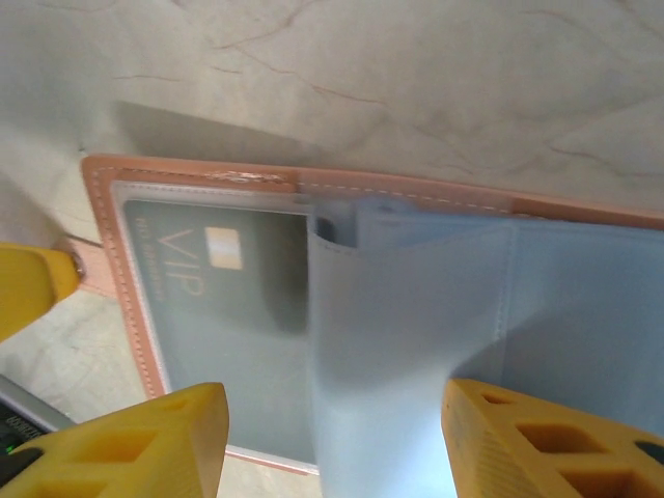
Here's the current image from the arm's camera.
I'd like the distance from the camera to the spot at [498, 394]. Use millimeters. 81mm
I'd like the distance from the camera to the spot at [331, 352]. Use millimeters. 95mm
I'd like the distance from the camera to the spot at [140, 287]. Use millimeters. 116mm
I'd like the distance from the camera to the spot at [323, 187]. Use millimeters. 85mm
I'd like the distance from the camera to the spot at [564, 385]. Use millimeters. 81mm
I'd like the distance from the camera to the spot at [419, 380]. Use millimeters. 91mm
